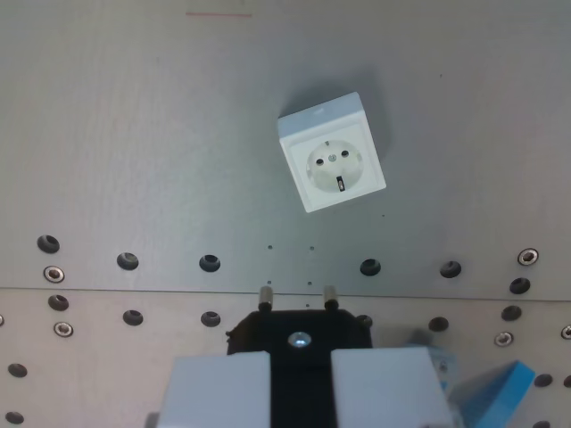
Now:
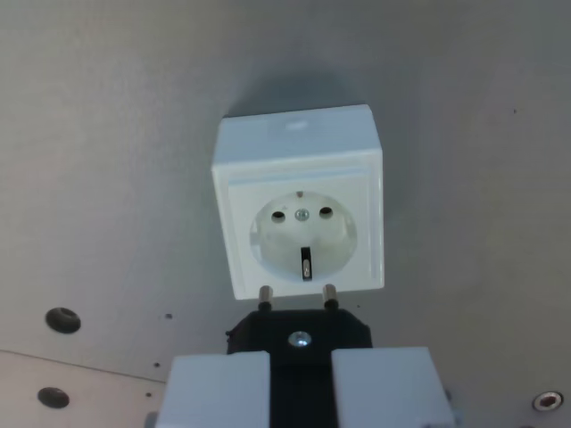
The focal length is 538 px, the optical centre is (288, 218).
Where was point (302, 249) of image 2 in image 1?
[337, 177]
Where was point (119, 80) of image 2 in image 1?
[220, 111]
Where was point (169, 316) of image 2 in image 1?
[270, 247]
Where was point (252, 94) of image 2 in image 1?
[291, 101]
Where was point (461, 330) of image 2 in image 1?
[452, 218]
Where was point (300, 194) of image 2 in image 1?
[327, 143]
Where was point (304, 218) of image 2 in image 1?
[334, 159]
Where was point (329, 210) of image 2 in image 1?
[346, 152]
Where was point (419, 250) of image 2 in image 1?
[410, 170]
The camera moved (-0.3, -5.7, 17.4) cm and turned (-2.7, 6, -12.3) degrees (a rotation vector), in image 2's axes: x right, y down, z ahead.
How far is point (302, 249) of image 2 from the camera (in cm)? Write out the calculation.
In image 1: (337, 177)
Lens distortion: small
With the camera's turn undone = (337, 177) rotated by (2.7, -6, 12.3) degrees = (291, 157)
Disparity in y = 157 − 249 = -92 px
Pixels from centre = 157 − 218 = -61 px
Depth = (focal length × move down − pixels from centre × move ahead) / disparity = (538 × (-5.7) − (-61) × 17.4) / (-92) = (-3066.6 − (-1061.4)) / (-92) = -2005.2 / (-92) = 21.8 cm
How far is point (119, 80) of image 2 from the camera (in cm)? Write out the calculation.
In image 1: (220, 111)
Lens distortion: small
With the camera's turn undone = (220, 111) rotated by (2.7, -6, 12.3) degrees = (189, 64)
Disparity in x = 189 − 119 = 70 px
Pixels from centre = 189 − 288 = -99 px
Depth = (focal length × move right − pixels from centre × move ahead) / disparity = (538 × (-0.3) − (-99) × 17.4) / 70 = (-161.4 − (-1722.6)) / 70 = 1561.2 / 70 = 22.3 cm
